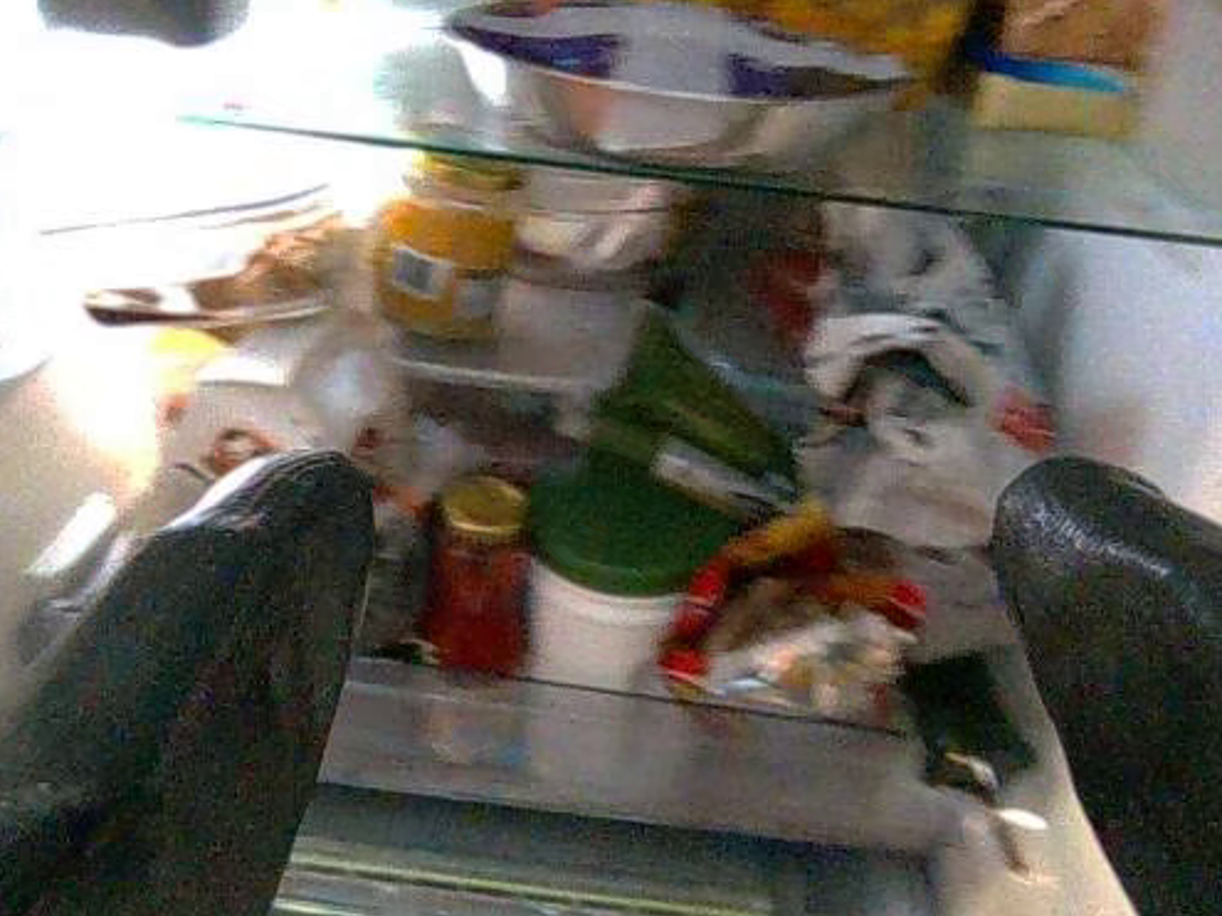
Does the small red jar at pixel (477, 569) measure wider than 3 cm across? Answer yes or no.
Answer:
Yes.
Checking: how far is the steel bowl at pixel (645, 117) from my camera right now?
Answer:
30.5 cm.
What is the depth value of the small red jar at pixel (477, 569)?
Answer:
45.8 cm.
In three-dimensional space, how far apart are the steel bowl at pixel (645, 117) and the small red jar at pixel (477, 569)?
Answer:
23.1 cm.
